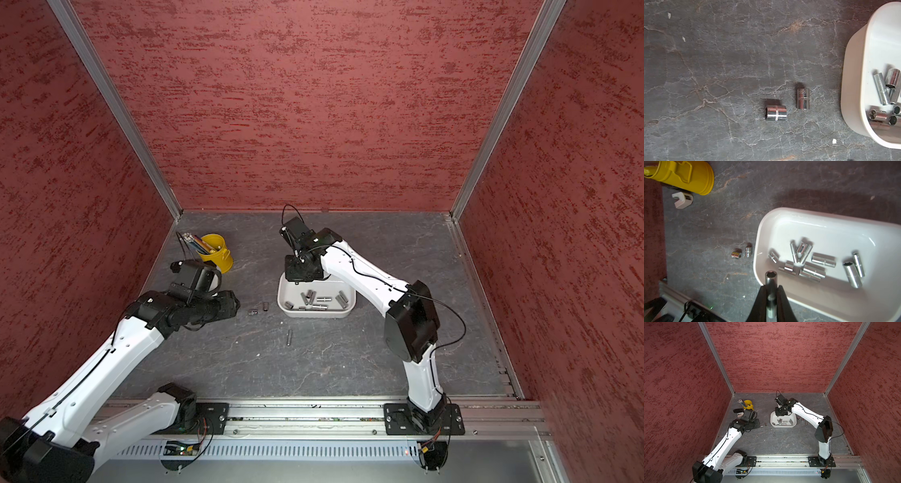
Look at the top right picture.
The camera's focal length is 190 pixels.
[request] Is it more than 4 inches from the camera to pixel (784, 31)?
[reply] yes
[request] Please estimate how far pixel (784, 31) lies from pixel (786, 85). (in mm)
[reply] About 69 millimetres apart.
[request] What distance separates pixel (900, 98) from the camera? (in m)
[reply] The depth is 0.292 metres.
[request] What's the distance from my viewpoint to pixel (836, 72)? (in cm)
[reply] The camera is 27.7 centimetres from pixel (836, 72).
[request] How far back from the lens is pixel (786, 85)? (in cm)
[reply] It's 25.9 centimetres away.
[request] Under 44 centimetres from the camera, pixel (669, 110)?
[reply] yes
